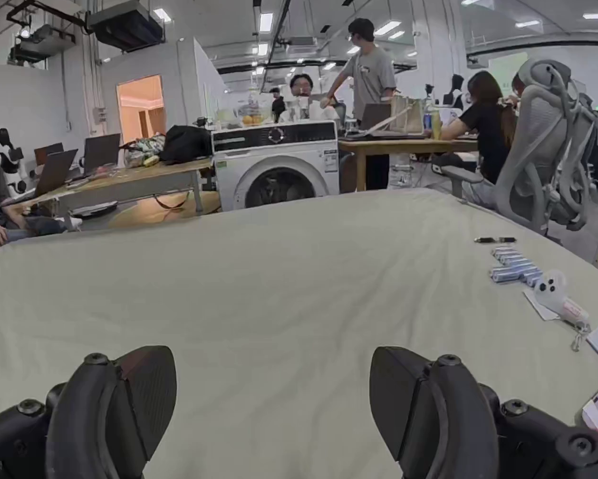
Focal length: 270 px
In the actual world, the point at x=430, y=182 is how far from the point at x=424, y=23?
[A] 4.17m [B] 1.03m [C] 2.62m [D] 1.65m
A
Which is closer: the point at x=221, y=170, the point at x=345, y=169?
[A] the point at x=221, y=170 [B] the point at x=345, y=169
A
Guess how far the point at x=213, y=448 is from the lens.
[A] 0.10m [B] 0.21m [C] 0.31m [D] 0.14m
B
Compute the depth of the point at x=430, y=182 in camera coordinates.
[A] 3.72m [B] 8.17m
A
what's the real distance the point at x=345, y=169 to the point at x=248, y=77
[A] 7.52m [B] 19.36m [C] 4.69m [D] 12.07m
A
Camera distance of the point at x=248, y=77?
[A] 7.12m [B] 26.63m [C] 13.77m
A
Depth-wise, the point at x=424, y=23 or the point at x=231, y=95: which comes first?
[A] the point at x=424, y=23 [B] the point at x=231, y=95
A
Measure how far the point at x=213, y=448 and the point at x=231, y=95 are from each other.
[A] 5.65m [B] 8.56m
B
